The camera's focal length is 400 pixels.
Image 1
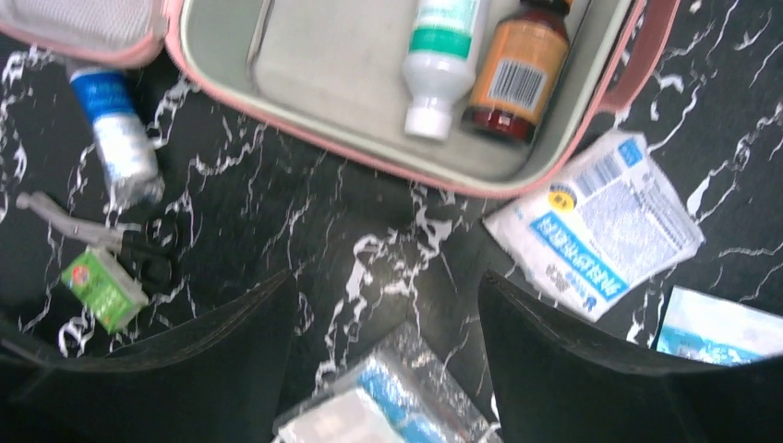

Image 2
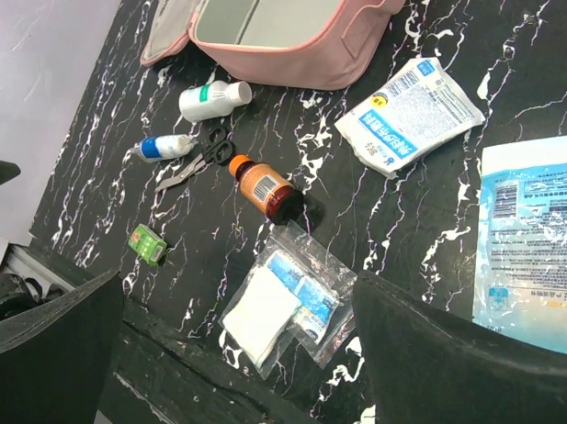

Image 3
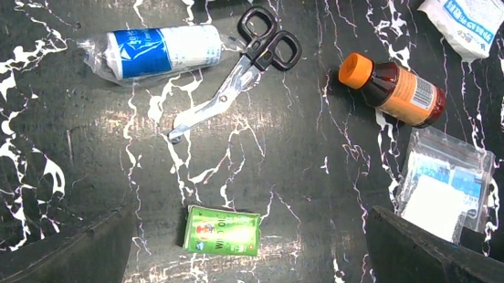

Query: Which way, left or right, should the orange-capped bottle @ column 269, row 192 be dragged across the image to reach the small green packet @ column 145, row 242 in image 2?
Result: left
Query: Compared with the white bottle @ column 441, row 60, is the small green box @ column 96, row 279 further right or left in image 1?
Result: left
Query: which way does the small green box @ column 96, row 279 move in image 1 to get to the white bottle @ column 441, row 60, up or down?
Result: up
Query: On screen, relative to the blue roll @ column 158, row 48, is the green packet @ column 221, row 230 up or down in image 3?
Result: down
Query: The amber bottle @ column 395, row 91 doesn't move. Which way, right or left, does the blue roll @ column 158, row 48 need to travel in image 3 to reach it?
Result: right
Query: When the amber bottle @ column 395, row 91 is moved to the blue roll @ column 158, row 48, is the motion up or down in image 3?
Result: up
